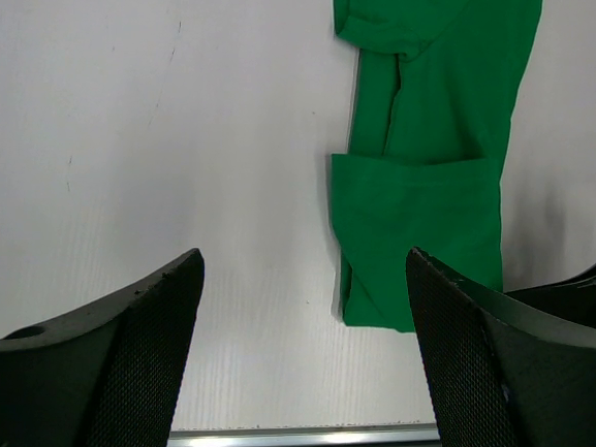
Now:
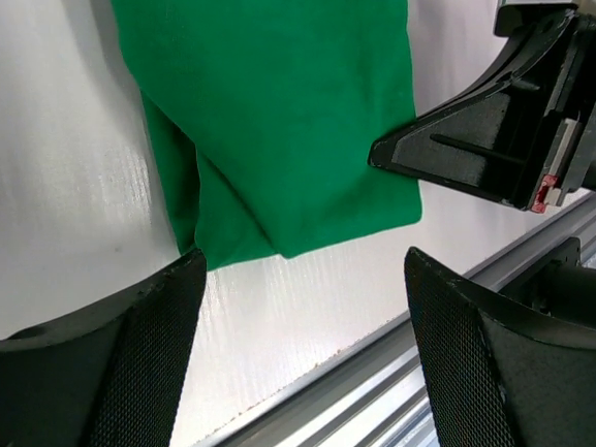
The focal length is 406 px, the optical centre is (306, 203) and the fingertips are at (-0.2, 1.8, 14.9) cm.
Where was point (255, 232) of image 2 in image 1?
[376, 313]
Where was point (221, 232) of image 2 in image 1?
[356, 307]
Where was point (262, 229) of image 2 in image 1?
[379, 316]
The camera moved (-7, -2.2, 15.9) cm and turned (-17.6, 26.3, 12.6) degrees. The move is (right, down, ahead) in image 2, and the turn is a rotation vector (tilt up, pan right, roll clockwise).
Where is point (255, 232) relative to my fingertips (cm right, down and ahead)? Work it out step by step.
Match in image 1: (376, 313)
Lens distortion: small
Without the rotation = (376, 313) rotated by (17.6, -26.3, -12.6) degrees = (195, 189)
Disparity in x = 195 - 255 = -60 px
Pixels from centre = 195 - 306 = -111 px
Depth = (focal length * move right - pixels from centre * move ahead) / disparity = (406 * (-7) - (-111) * 15.9) / (-60) = (-2842 - (-1764.9)) / (-60) = -1077.1 / (-60) = 18.0 cm
Right of the camera = (x - centre x) * depth / focal length = (255 - 306) * 18.0 / 406 = -2.3 cm
Down from the camera = (y - centre y) * depth / focal length = (232 - 203) * 18.0 / 406 = 1.3 cm
From the fingertips = (right, down, depth) - fingertips = (-2.3, 1.3, 18.0) - (-0.2, 1.8, 14.9) = (-2.1, -0.5, 3.1) cm
Between the fingers? no
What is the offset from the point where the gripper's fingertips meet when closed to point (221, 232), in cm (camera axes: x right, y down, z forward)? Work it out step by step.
Match in image 1: (356, 307)
Lens distortion: small
Without the rotation = (356, 307) rotated by (17.6, -26.3, -12.6) degrees = (174, 188)
Disparity in x = 174 - 221 = -47 px
Pixels from centre = 174 - 306 = -132 px
Depth = (focal length * move right - pixels from centre * move ahead) / disparity = (406 * (-7) - (-132) * 15.9) / (-47) = (-2842 - (-2098.8)) / (-47) = -743.2 / (-47) = 15.8 cm
Right of the camera = (x - centre x) * depth / focal length = (221 - 306) * 15.8 / 406 = -3.3 cm
Down from the camera = (y - centre y) * depth / focal length = (232 - 203) * 15.8 / 406 = 1.1 cm
From the fingertips = (right, down, depth) - fingertips = (-3.3, 1.1, 15.8) - (-0.2, 1.8, 14.9) = (-3.1, -0.7, 0.9) cm
Between the fingers? maybe
